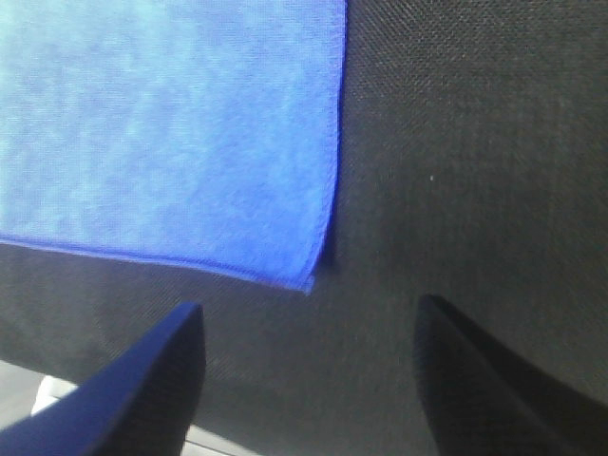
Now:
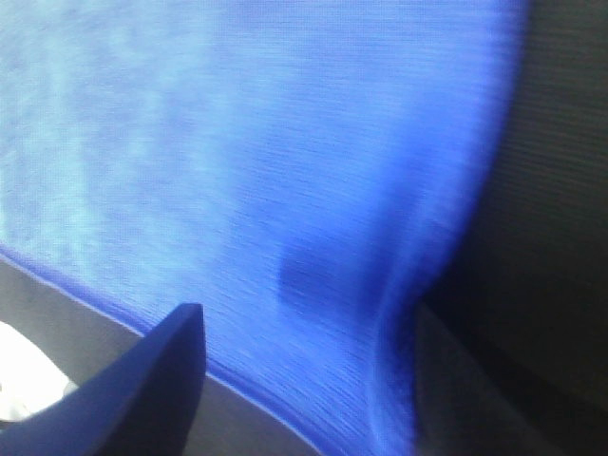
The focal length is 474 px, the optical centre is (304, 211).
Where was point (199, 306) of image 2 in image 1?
on the gripper
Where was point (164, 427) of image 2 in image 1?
on the gripper
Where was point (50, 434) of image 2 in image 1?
on the gripper
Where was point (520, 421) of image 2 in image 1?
on the gripper
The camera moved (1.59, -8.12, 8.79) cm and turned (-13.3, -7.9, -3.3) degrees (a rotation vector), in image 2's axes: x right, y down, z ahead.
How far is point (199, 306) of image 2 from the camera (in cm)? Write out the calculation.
Match in image 1: it moves with the camera, so can't triangulate
Depth by eye ≈ 11.3 cm
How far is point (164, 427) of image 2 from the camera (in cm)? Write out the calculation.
Match in image 1: it moves with the camera, so can't triangulate
Depth by eye ≈ 9.0 cm
